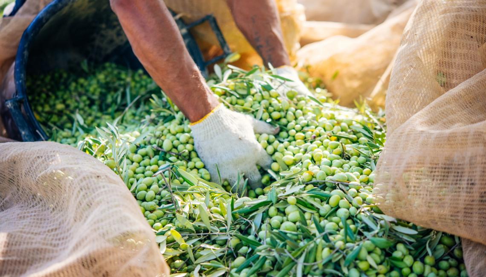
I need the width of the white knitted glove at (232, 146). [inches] 4.9 in
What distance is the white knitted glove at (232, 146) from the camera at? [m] 0.644 m
